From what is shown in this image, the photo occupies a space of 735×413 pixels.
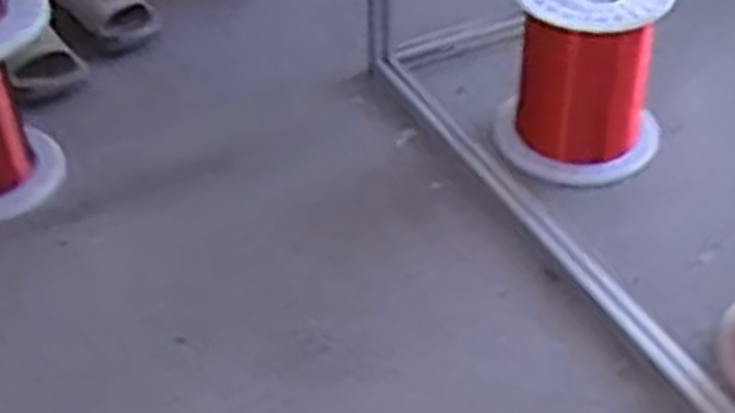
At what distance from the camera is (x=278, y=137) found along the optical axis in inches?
58.86

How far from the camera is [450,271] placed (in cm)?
130.1

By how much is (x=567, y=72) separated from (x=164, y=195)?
51.7 centimetres

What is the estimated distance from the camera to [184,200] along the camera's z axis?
142.8 centimetres

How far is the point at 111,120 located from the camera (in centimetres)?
152.9

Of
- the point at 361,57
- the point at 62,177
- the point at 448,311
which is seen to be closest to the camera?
the point at 448,311

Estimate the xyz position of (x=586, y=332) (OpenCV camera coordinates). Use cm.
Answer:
(23.4, 13.5, 120.6)

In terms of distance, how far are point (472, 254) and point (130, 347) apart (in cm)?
39.5

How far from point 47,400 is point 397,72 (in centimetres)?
65.0

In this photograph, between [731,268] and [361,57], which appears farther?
[361,57]

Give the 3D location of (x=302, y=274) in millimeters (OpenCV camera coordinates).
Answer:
(-74, 78, 1326)

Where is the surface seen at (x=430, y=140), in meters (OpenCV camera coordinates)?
(0.082, -0.086, 1.474)

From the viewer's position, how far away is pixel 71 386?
1.206 metres

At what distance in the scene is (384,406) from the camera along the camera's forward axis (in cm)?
116.6

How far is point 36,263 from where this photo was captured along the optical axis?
4.352 ft

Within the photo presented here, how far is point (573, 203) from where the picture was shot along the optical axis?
1.389 metres

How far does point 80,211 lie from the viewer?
1.405m

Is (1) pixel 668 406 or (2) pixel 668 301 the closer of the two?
(1) pixel 668 406

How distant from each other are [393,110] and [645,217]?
37.4 centimetres

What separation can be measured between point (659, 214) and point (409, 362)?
0.378 metres

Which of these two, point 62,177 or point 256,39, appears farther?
point 256,39

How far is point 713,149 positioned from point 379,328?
0.513m

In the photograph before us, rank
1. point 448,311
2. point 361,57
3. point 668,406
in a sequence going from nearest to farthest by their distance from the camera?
point 668,406, point 448,311, point 361,57
